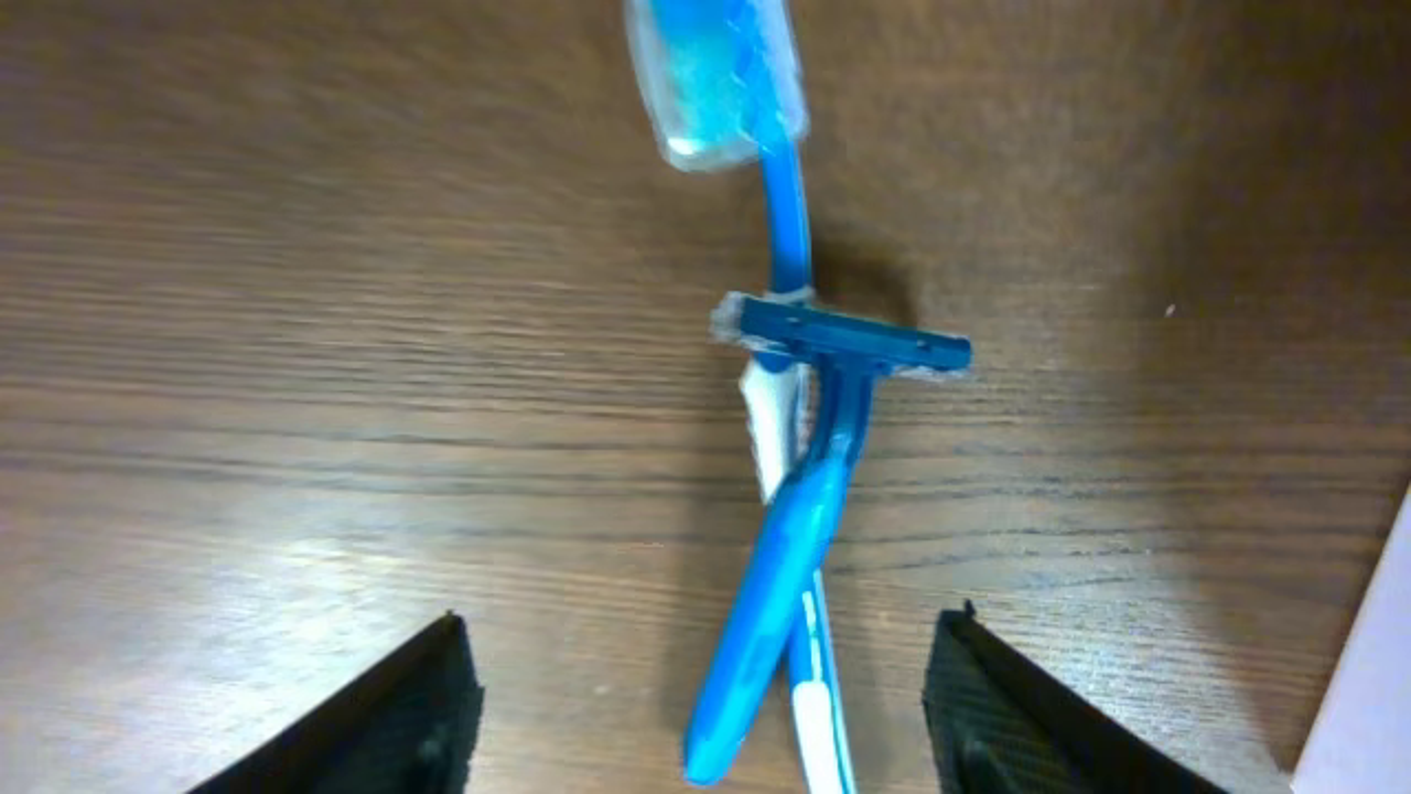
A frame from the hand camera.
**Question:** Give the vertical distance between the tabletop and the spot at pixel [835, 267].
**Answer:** about 0.0 in

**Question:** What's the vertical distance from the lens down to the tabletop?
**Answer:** about 5.4 in

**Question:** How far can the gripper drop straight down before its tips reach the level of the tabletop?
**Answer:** about 2.2 in

